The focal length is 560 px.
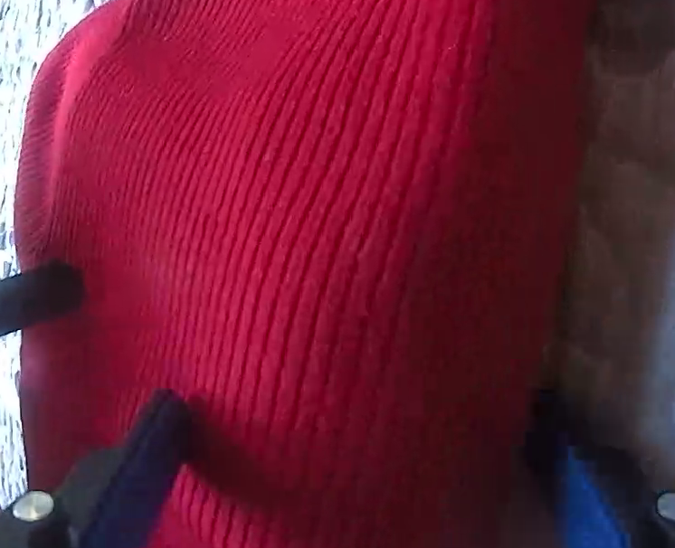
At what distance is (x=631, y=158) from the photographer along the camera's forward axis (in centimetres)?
10.1

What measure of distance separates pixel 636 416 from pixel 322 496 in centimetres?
6.4

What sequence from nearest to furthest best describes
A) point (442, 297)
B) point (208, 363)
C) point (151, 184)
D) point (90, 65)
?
point (442, 297) → point (208, 363) → point (151, 184) → point (90, 65)

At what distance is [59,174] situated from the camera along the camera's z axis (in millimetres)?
184

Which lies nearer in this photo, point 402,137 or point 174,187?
point 402,137

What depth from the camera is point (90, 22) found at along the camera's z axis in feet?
0.651

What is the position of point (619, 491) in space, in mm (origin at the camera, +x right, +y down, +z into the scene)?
(47, 37, 80)

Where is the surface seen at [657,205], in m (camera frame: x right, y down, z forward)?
(0.063, -0.013, 0.096)

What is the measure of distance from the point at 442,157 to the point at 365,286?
25mm

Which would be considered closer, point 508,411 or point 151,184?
point 508,411

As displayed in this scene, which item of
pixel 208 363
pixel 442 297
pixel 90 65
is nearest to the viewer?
pixel 442 297

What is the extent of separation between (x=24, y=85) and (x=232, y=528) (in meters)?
0.369

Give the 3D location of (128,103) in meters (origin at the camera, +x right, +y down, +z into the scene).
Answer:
(-0.065, -0.053, 0.159)

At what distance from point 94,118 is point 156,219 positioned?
0.203 feet

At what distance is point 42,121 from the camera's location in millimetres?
210

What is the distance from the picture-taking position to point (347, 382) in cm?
9.4

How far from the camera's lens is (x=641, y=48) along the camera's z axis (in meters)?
0.097

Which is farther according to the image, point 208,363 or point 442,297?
point 208,363

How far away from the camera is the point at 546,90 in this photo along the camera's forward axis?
93 mm

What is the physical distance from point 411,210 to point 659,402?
6.3 cm

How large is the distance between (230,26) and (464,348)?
0.108m

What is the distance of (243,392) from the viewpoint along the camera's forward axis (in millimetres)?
105

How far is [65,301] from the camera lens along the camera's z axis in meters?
0.175
